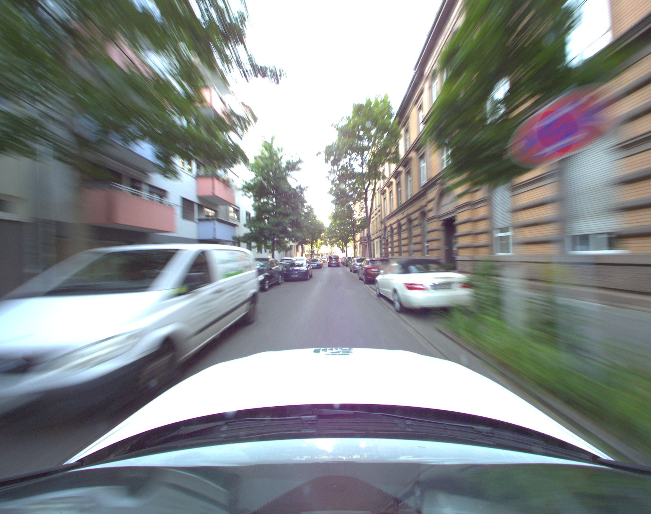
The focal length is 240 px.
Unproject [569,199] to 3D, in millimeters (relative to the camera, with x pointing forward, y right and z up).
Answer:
(7014, 6888, 1584)

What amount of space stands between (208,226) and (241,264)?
11.2m

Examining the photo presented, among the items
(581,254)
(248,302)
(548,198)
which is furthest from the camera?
(548,198)

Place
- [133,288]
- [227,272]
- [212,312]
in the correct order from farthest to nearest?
[227,272] → [212,312] → [133,288]

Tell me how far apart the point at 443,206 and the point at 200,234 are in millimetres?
14743

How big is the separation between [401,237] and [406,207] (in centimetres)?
402

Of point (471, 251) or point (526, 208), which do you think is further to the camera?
point (471, 251)

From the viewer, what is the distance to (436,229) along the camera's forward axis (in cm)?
1485

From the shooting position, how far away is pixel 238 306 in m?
4.97

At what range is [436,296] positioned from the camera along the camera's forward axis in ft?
18.7

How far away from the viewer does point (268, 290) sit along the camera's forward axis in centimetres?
1215

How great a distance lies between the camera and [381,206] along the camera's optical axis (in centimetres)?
3233

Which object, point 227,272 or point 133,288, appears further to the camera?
point 227,272

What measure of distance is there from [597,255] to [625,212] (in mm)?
1072

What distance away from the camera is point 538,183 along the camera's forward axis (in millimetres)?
7675

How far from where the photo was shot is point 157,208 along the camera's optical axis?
10.0 metres

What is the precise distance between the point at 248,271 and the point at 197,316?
94.9 inches

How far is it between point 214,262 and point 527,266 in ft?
31.1

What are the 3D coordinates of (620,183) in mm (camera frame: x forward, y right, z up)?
(5475, 6528, 1608)

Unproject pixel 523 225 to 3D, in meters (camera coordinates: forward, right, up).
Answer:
(8.29, 6.59, 1.01)

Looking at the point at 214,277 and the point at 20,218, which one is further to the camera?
the point at 20,218

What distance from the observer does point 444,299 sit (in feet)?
18.7

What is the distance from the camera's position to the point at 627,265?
5.37 m
